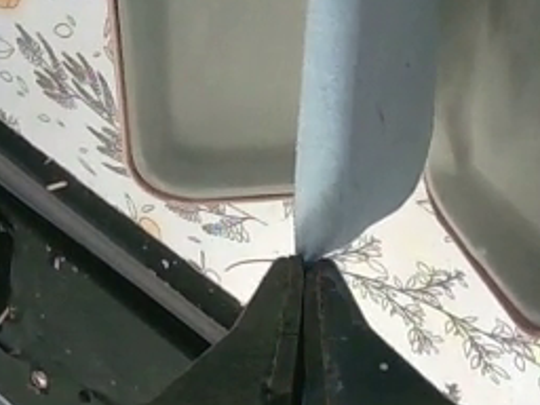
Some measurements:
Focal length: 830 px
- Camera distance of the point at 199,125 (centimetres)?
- about 19.6 cm
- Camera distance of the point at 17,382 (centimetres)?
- about 40.1 cm
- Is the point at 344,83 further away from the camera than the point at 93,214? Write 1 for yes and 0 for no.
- 0
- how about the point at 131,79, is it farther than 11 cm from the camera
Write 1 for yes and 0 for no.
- 1
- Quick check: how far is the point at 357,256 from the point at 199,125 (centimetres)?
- about 7.2 cm
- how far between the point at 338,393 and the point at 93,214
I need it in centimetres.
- about 25.0 cm
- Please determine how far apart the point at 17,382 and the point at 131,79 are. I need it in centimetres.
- about 25.6 cm
